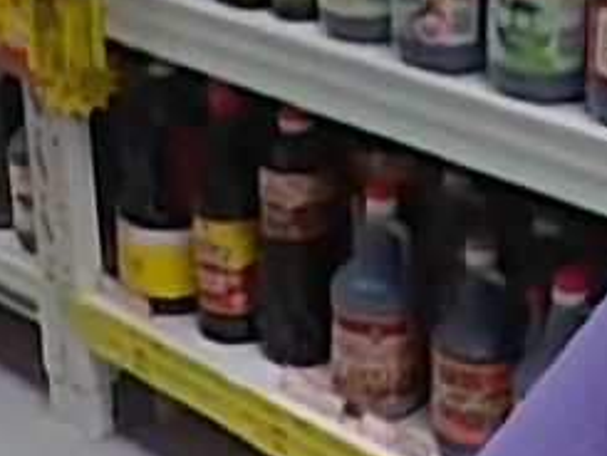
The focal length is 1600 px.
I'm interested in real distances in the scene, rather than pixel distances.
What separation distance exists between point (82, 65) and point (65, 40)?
3.4 cm

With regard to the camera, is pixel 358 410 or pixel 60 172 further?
pixel 60 172

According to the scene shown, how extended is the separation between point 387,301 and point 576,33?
365mm

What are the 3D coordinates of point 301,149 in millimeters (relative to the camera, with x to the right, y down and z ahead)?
(-2, -75, 1530)

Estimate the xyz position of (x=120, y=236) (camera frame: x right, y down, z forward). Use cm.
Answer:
(-18.8, 0.9, 165.4)

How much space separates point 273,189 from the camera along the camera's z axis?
1.528 m

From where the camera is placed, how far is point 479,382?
4.482ft

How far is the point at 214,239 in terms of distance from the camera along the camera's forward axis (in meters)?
1.552

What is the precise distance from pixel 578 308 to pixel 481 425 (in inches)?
5.95

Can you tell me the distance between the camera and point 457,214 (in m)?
1.474

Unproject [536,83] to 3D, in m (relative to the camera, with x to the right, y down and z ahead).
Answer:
(0.181, -0.113, 1.233)

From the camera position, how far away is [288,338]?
1549 mm

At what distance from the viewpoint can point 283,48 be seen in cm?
141.0

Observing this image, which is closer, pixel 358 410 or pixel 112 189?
pixel 358 410

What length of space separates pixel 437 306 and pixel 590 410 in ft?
3.864

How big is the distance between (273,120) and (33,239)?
13.61 inches

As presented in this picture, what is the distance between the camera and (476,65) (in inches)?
49.15

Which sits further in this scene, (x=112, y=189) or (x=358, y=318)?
(x=112, y=189)

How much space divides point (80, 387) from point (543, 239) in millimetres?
549

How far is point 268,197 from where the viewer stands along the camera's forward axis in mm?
1528

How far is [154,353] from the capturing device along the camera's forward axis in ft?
5.256
